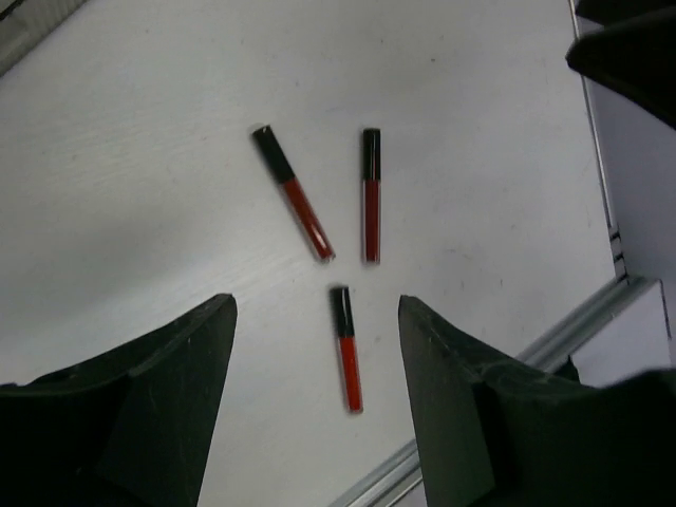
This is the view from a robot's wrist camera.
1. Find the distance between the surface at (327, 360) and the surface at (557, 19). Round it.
41cm.
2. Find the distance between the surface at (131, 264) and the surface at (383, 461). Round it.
26cm.
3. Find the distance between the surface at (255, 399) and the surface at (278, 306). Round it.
7cm.
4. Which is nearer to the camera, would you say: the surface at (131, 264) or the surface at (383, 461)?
The surface at (131, 264).
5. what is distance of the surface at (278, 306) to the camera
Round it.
30cm.
